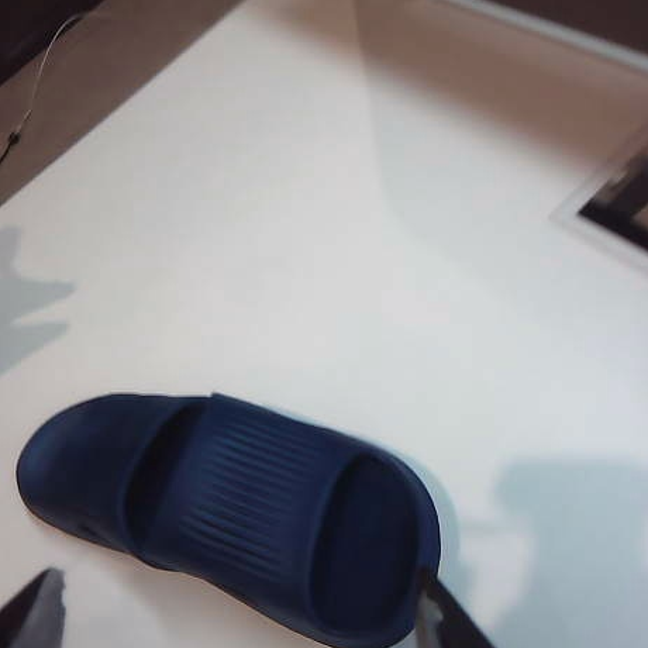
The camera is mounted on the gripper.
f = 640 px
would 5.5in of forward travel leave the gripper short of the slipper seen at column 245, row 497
yes
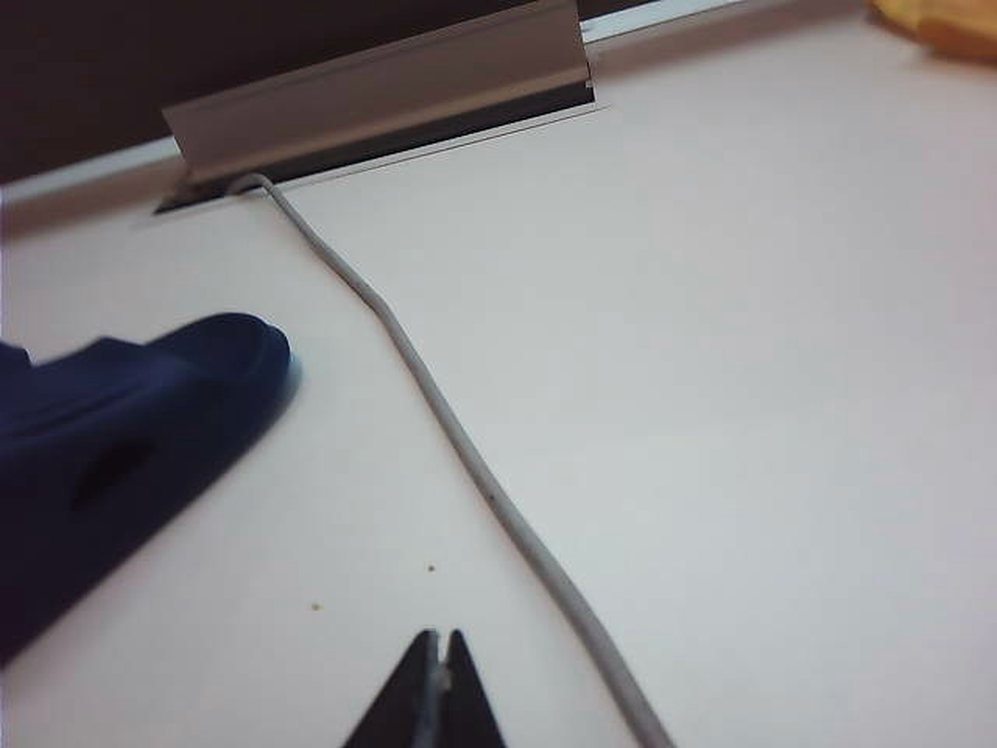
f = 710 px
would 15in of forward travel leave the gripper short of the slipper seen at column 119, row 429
no
